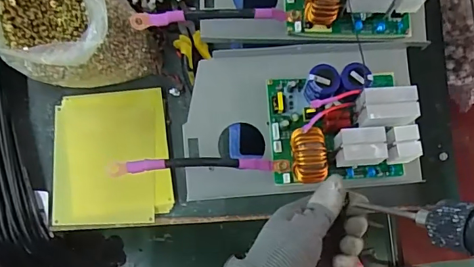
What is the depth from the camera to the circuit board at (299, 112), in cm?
47.8
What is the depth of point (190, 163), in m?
0.471
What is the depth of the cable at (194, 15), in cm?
50.3
